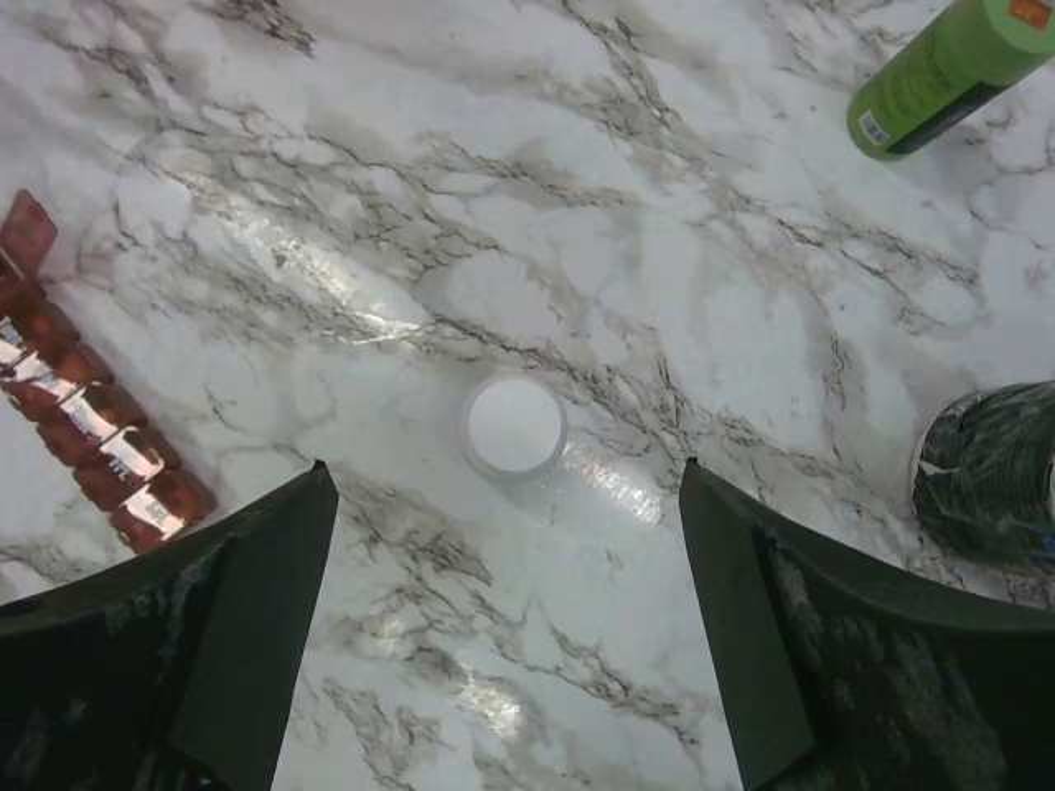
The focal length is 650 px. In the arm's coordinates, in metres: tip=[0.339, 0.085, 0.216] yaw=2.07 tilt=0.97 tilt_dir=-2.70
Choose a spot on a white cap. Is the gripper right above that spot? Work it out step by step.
White cap: pixel (515, 421)
Spot straight below the gripper: (492, 476)
Offset right in the image ≈ 0.009 m
Offset up in the image ≈ 0.023 m
Image right, in the arm's axes = (cos(yaw), sin(yaw)) = (cos(2.07), sin(2.07)) = (-0.479, 0.878)
Image up, in the arm's axes = (-sin(yaw), cos(yaw)) = (-0.878, -0.479)
Move = offset right * image right + offset up * image up = 0.009 * (-0.479, 0.878) + 0.023 * (-0.878, -0.479) = (-0.025, -0.003) m
New position = tip + move = (0.339, 0.085) + (-0.025, -0.003) = (0.314, 0.082) m
Distance to move = sqrt((-0.025)^2 + (-0.003)^2) = 0.025 m
Lined up (within 0.02 m)? 0.025 >= 0.02, so no
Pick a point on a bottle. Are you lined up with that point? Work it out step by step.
Bottle: pixel (983, 45)
Spot straight below the gripper: (492, 476)
Offset right in the image ≈ 0.218 m
Offset up in the image ≈ 0.187 m
Image right, in the arm's axes = (cos(yaw), sin(yaw)) = (cos(2.07), sin(2.07)) = (-0.479, 0.878)
Image up, in the arm's axes = (-sin(yaw), cos(yaw)) = (-0.878, -0.479)
Move = offset right * image right + offset up * image up = 0.218 * (-0.479, 0.878) + 0.187 * (-0.878, -0.479) = (-0.269, 0.102) m
New position = tip + move = (0.339, 0.085) + (-0.269, 0.102) = (0.070, 0.187) m
Distance to move = sqrt((-0.269)^2 + 0.102^2) = 0.288 m
Lined up (within 0.02 m)? 0.288 >= 0.02, so no
